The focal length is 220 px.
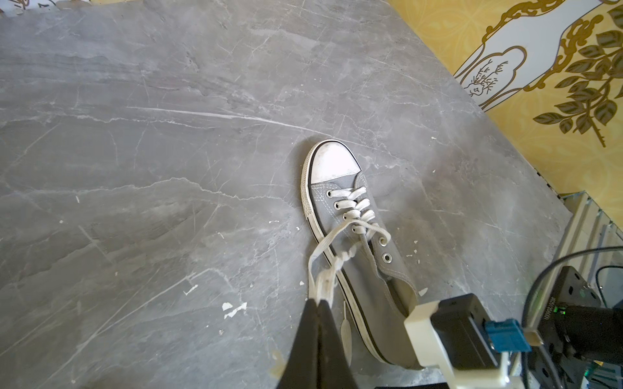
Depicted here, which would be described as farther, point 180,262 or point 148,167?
point 148,167

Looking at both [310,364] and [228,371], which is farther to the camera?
[228,371]

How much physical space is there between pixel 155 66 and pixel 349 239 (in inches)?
13.28

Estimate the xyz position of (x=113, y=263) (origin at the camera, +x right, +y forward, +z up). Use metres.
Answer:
(-0.195, 0.212, -0.069)

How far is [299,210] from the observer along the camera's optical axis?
0.926ft

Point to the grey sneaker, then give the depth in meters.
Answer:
(364, 266), 0.246 meters

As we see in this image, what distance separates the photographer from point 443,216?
0.345 meters

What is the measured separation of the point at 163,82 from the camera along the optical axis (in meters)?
0.293

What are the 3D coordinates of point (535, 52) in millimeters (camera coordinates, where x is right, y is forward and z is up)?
(448, 437, 257)

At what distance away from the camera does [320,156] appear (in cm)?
27.0

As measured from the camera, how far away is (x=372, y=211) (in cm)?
24.9

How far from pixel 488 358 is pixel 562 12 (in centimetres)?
58.4

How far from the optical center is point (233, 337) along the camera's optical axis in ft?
0.717

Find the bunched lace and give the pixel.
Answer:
(324, 281)

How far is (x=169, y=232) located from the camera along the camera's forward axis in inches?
9.23

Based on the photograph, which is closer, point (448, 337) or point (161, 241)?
point (448, 337)

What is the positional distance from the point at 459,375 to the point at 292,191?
22.1 cm

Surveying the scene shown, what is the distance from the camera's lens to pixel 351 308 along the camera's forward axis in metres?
0.246

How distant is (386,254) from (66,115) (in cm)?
38.5
